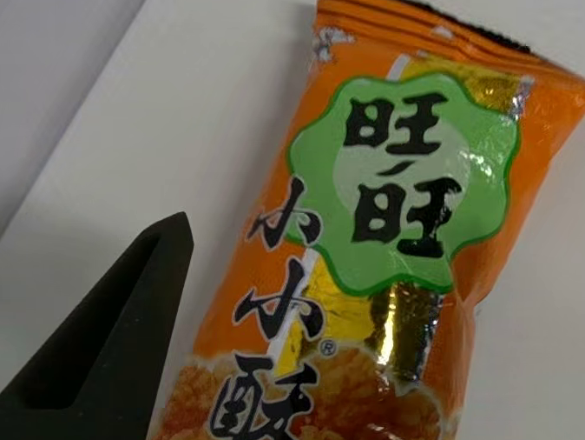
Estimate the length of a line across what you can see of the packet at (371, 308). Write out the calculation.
Actual size ≈ 7.5 cm
Edges: (233, 255), (470, 346)
Size in the image = √((470 − 233)² + (346 − 255)²) = 254 px
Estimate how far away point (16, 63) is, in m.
0.202
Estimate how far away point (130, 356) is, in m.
0.086
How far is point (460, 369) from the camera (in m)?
0.159
